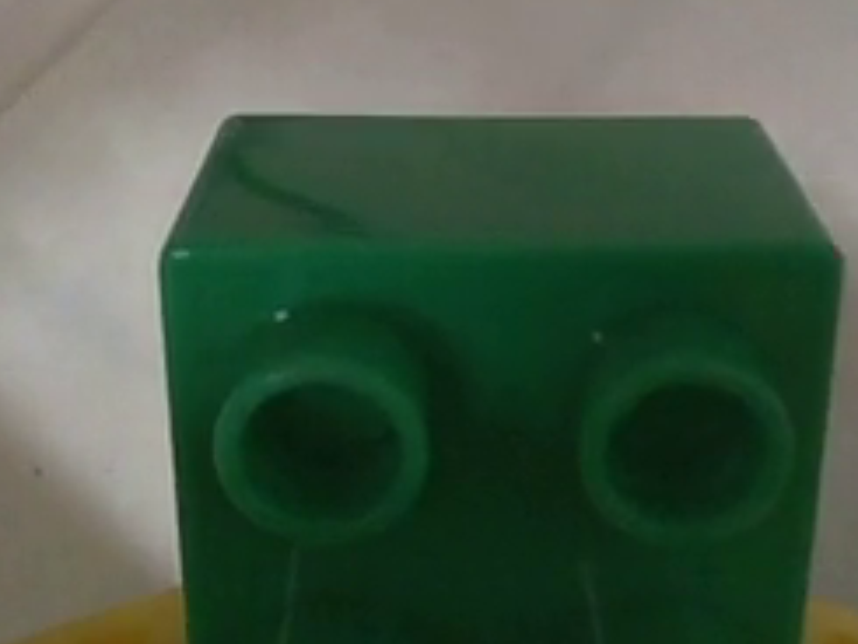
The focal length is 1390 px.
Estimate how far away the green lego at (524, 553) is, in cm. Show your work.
Real span ≈ 3.1 cm
Opposite edges: (183, 553), (807, 553)
Apparent span = 807 - 183 = 624 px
Depth = focal length * real span / apparent span = 1390 * 3.1 / 624 = 6.9 cm
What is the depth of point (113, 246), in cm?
17.3
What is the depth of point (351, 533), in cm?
6.5
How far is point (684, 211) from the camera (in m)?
0.069
